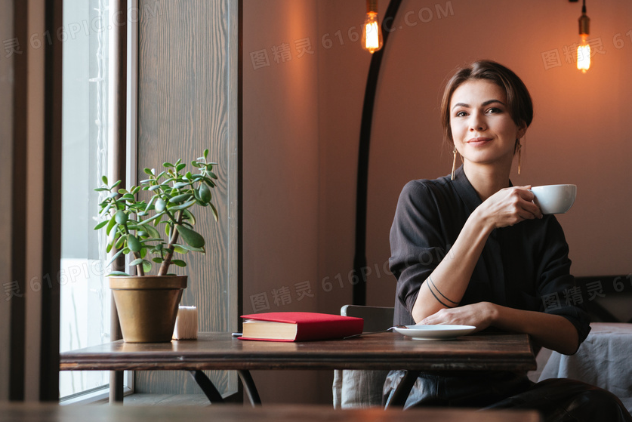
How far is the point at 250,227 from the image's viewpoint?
108 inches

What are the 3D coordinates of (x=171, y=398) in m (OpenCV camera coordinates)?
(-0.45, 0.58, 2.25)

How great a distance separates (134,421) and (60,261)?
88 centimetres

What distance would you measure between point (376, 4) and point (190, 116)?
63.3 inches

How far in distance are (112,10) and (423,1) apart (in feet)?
9.16

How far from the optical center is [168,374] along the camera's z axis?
2324mm

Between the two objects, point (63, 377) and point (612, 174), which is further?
point (612, 174)

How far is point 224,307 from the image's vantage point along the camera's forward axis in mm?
2496

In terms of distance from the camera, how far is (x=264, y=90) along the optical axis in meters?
2.96

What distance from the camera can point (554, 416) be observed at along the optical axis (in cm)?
156

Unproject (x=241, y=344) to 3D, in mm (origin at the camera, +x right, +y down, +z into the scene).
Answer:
(-142, 254, 1377)

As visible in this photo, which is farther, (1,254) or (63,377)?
(63,377)

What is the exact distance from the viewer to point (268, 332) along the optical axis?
4.65ft

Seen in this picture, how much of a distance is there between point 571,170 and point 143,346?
3608 millimetres

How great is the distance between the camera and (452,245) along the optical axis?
1776 mm

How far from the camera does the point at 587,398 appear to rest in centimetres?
156

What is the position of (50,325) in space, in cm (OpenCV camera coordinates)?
(-47, 20, 129)

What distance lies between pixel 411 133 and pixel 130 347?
3341 mm

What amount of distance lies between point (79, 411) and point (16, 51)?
850mm

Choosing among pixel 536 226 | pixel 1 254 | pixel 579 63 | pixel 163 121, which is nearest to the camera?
pixel 1 254

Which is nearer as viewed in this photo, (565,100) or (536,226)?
(536,226)

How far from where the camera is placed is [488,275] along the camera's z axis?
1.78 metres

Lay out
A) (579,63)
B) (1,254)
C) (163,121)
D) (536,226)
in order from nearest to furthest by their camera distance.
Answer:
(1,254) < (536,226) < (163,121) < (579,63)
